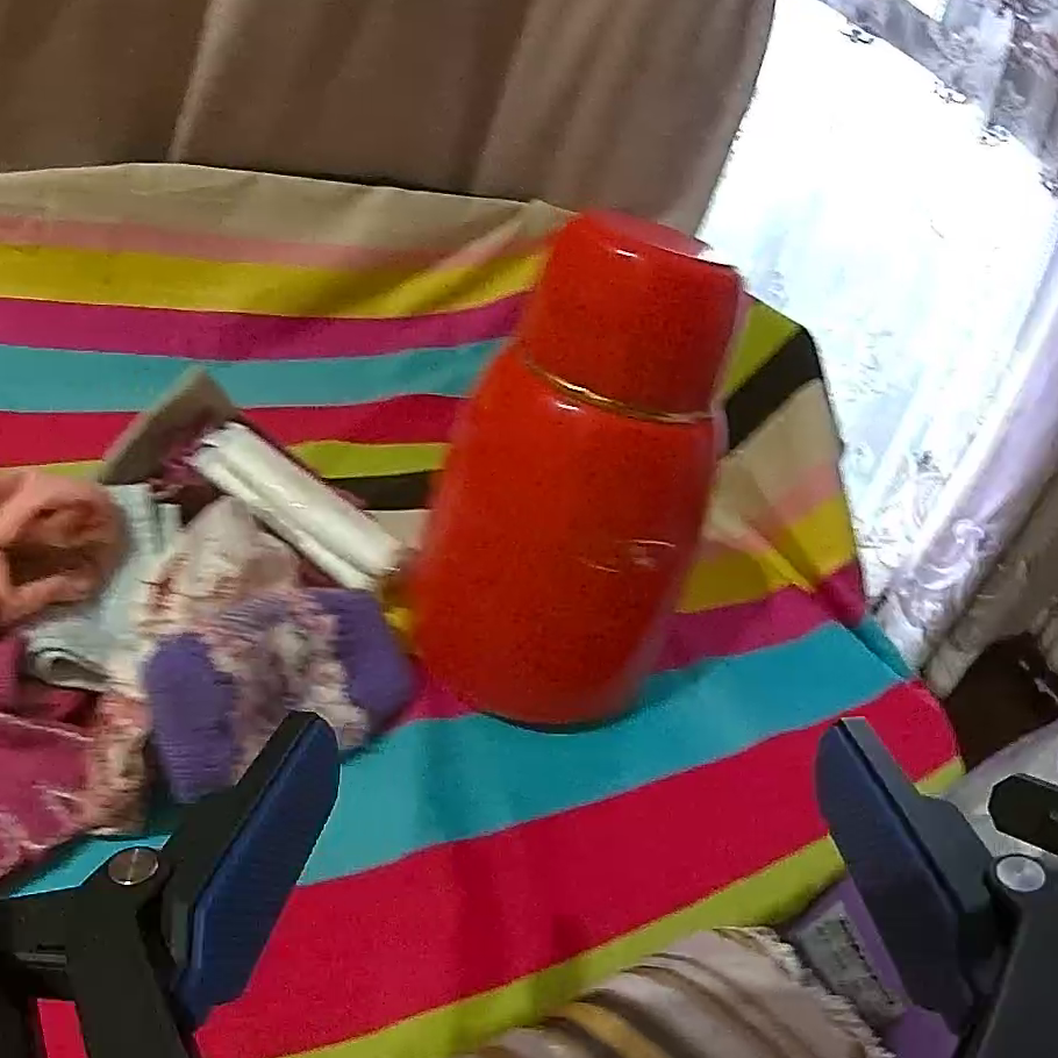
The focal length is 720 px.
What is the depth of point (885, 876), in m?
0.081
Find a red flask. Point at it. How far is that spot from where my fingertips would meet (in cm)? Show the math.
Where the fingertips would meet: pixel (570, 708), depth ~ 13.1 cm
Red flask: pixel (574, 479), depth ~ 27.8 cm
Forward = object depth - fingertip depth = 27.8 - 13.1 = 14.7 cm
Right of the fingertips ~ 0.1 cm
Down from the fingertips ~ -5.1 cm
Distance = sqrt(forward**2 + right**2 + down**2) = sqrt(14.7**2 + 0.1**2 + (-5.1)**2) = 15.6 cm
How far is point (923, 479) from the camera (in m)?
1.281
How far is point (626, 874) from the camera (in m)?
0.287
